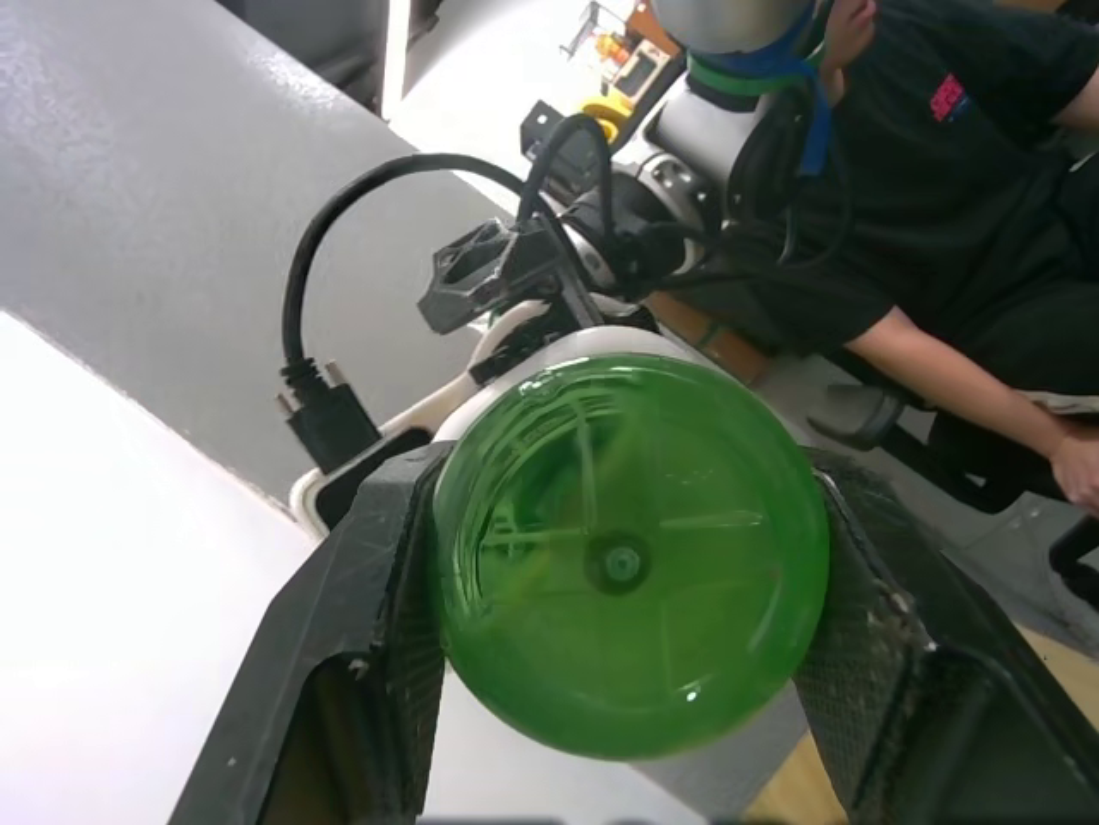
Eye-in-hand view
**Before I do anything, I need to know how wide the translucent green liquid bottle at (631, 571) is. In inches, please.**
1.7 in.

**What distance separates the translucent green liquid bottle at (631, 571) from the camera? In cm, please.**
7.7 cm.

